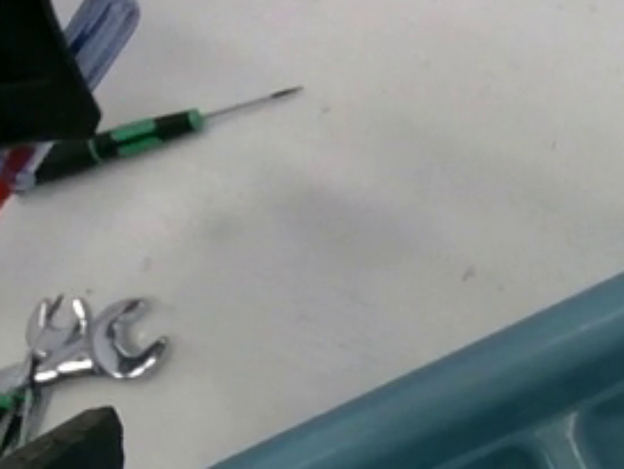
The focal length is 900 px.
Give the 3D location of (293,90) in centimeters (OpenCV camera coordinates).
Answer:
(-0.8, -6.5, 41.4)

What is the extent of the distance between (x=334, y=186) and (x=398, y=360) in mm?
83

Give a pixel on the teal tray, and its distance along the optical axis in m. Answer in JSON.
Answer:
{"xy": [405, 424], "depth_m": 0.264}

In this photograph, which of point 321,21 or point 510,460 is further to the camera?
point 321,21

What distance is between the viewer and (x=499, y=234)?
367 millimetres

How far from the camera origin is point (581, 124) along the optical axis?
1.223 feet

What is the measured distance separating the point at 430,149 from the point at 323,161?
48 millimetres

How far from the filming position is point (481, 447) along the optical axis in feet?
0.937

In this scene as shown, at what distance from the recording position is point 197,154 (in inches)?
16.47

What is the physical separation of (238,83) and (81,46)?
0.372 ft

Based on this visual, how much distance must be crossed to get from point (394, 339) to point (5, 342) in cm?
17.8

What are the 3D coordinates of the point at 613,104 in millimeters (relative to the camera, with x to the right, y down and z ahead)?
(127, -55, 372)

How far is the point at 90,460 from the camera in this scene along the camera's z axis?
0.136m

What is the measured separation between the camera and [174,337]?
392 millimetres

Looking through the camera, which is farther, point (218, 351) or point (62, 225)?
point (62, 225)

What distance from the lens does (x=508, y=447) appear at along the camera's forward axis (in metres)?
0.288

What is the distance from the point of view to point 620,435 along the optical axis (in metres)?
0.300

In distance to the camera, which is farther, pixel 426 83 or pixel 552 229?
pixel 426 83
